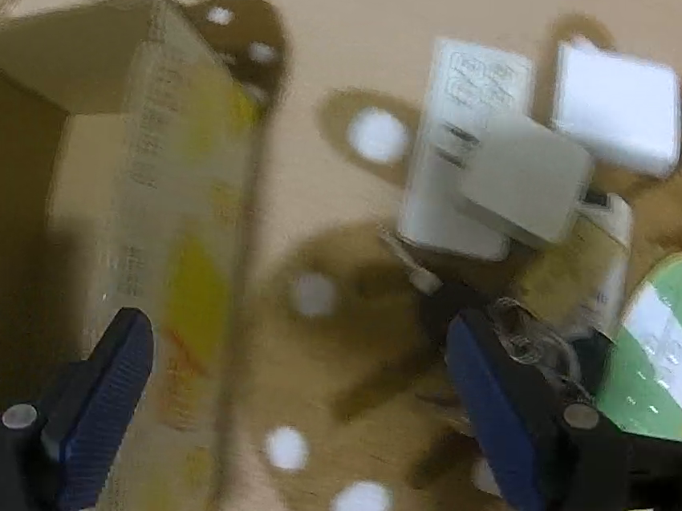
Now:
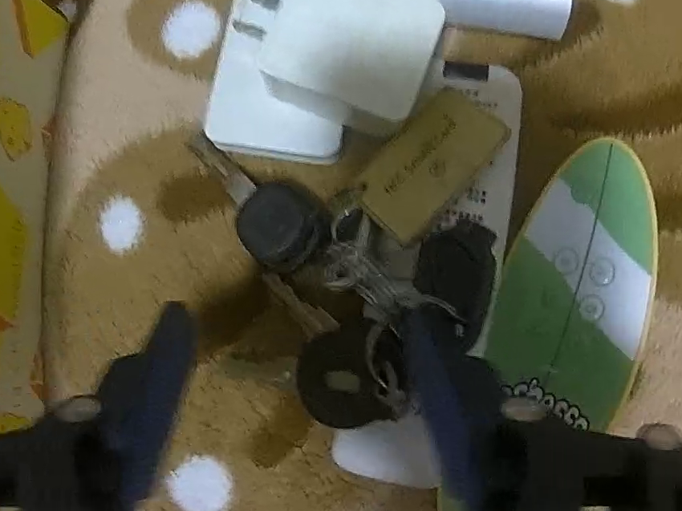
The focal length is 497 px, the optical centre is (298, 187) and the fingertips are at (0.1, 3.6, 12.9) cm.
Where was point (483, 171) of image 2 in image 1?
[604, 279]
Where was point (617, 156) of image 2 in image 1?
out of view
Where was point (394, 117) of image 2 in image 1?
[551, 239]
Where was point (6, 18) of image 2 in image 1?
[222, 107]
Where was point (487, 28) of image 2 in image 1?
[614, 167]
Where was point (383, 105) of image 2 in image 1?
[547, 231]
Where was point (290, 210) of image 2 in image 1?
[465, 301]
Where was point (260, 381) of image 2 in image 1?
[423, 423]
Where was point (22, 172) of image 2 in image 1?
[225, 245]
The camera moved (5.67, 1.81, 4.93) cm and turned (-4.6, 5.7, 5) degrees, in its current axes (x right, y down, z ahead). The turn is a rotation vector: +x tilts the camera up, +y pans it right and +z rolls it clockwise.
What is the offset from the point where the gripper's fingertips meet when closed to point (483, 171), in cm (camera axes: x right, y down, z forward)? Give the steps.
Match in image 1: (604, 279)
Lens distortion: too large to triangulate
Depth by eye ≈ 14.6 cm
Right of the camera ≈ 5.7 cm
Down from the camera ≈ -0.5 cm
Offset = (right, down, depth) - fingertips = (5.7, -0.5, 14.6) - (0.1, 3.6, 12.9) = (5.6, -4.1, 1.7) cm
Between the fingers? no
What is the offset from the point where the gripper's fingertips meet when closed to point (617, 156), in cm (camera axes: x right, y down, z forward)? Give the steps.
Match in image 1: out of view, so can't triangulate
Depth by eye ≈ 13.8 cm
Right of the camera ≈ 10.4 cm
Down from the camera ≈ -1.0 cm
Offset = (right, down, depth) - fingertips = (10.4, -1.0, 13.8) - (0.1, 3.6, 12.9) = (10.3, -4.6, 0.9) cm
Between the fingers? no
